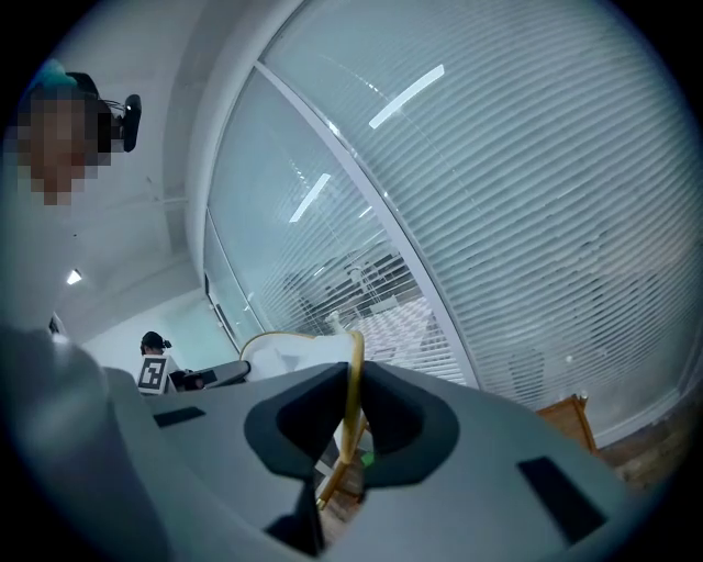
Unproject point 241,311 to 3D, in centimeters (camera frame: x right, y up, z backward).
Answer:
(-93.9, -23.5, -118.6)

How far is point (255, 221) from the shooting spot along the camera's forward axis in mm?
691

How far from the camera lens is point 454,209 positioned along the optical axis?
0.986 feet

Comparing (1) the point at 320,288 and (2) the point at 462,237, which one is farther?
(1) the point at 320,288

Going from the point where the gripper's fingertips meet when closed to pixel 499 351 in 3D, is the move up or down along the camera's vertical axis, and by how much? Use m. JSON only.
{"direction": "down", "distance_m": 0.128}

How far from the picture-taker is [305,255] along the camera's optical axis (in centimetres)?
58.8

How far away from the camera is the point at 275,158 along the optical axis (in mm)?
507

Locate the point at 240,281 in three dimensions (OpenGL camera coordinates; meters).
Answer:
(-0.796, 0.006, -1.002)

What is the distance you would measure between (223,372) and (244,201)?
82.8cm

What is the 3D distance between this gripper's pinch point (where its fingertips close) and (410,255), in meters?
0.317

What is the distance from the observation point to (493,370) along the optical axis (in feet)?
1.149

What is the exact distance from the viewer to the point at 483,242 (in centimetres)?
29.0

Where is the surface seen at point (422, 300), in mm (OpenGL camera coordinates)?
(175, -47, -418)

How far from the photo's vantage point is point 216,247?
3.556 ft

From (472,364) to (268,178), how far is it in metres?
0.957

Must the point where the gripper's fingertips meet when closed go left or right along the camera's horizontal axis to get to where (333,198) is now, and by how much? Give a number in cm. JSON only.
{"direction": "left", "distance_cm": 5.8}

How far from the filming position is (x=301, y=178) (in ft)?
1.574

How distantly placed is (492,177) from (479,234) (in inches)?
4.71

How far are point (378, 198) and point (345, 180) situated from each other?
0.394 feet

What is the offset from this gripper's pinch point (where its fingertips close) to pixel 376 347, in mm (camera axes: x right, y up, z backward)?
(80, -181, -462)

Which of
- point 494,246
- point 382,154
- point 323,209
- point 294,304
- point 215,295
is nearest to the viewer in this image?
point 494,246

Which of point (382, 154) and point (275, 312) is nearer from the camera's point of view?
point (382, 154)

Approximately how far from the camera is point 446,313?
364mm

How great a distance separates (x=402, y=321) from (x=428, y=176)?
15.15 inches

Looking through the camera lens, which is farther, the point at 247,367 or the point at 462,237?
the point at 462,237

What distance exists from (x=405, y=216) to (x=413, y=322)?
0.289 m

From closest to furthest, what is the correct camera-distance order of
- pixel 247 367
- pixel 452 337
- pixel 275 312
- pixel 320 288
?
pixel 247 367 < pixel 452 337 < pixel 320 288 < pixel 275 312
